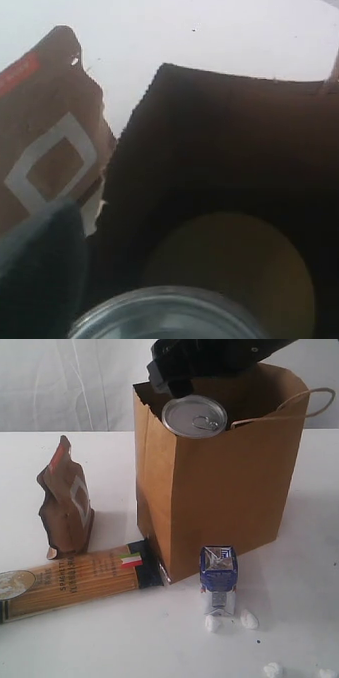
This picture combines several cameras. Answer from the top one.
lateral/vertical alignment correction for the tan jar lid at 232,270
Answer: 0.2 inches left, 4.0 inches down.
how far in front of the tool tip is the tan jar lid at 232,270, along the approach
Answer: Roughly 4.3 inches.
